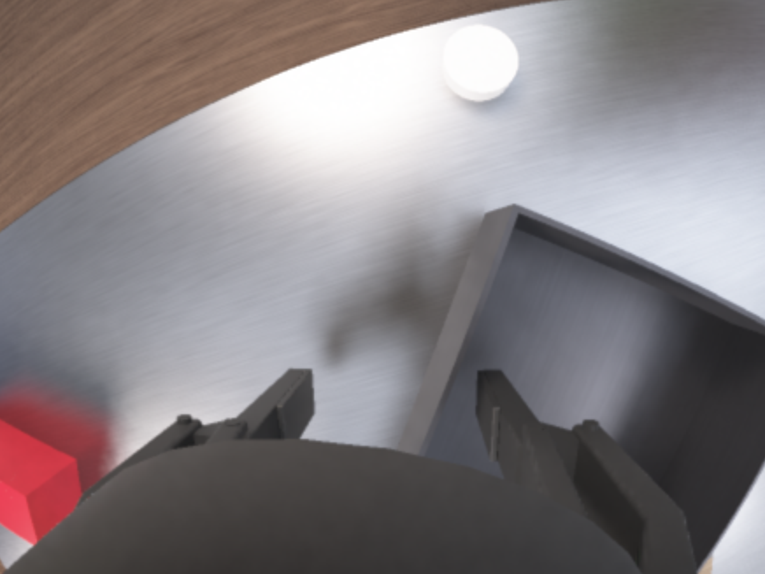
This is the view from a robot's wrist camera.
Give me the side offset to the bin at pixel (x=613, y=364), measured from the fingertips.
10 centimetres to the right, more or less.
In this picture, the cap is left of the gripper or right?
Pretty sure it's right.
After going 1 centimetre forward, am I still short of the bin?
yes
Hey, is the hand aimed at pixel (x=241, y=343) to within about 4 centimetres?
no
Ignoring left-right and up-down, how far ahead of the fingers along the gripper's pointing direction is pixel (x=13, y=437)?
Close to 2 centimetres.
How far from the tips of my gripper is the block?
The gap is 24 centimetres.
